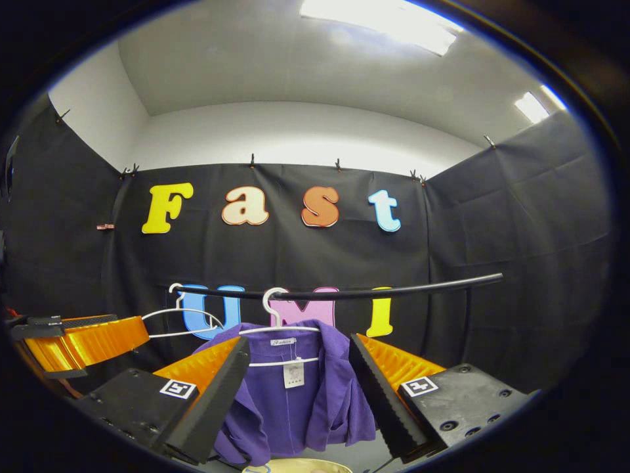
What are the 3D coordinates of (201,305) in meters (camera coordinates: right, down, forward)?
(-0.481, 0.338, 0.764)

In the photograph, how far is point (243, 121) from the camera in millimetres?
1527

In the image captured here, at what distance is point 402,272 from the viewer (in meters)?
1.024

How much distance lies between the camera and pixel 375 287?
0.958 m

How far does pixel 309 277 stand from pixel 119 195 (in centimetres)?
121.8

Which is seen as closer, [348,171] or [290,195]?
[290,195]

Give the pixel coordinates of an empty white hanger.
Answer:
(181, 322)

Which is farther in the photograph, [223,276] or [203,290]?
[223,276]

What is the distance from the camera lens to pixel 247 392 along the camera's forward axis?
286mm

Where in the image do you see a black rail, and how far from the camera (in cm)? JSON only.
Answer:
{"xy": [348, 293], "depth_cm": 34.2}

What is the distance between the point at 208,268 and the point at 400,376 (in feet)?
2.979

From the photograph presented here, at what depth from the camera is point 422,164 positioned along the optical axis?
1.775m

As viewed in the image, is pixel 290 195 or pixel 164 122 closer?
pixel 290 195

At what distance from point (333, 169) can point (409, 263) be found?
28.63 inches

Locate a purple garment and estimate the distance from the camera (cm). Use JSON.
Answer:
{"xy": [296, 401], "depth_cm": 34.3}

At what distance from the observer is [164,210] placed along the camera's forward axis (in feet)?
2.825

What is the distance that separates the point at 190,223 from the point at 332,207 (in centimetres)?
70.9

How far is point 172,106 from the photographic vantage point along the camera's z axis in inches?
55.27

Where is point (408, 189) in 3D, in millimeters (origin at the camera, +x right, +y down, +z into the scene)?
(613, -346, 1249)

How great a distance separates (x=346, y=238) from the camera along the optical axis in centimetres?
101.7
